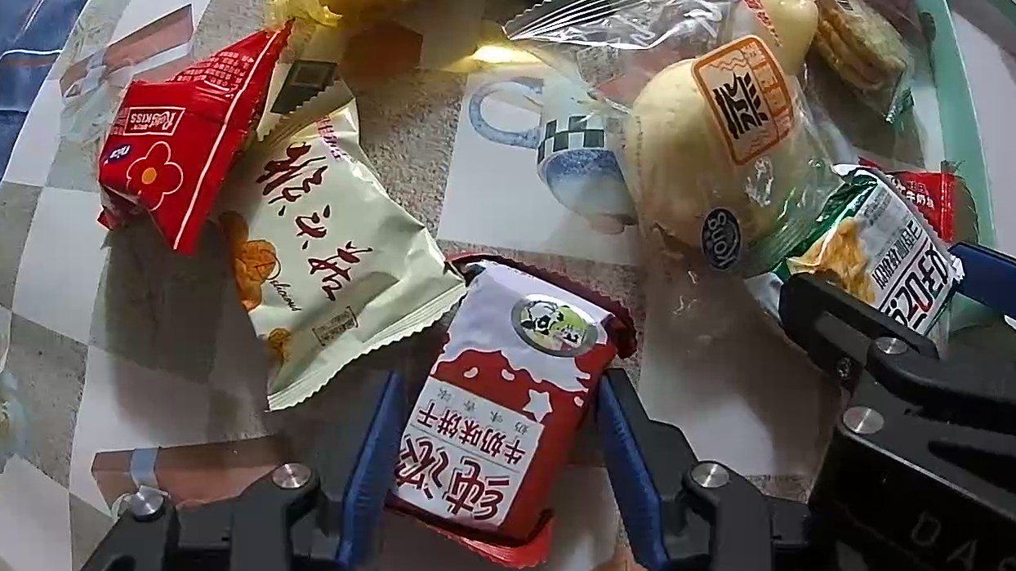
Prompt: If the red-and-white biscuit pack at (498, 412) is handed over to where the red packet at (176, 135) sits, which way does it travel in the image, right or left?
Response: Left

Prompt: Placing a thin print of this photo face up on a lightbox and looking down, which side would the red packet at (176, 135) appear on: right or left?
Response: Left

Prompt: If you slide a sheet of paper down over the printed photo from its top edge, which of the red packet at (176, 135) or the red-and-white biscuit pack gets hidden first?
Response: The red packet

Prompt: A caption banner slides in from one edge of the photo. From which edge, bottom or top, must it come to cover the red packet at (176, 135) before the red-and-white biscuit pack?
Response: Top

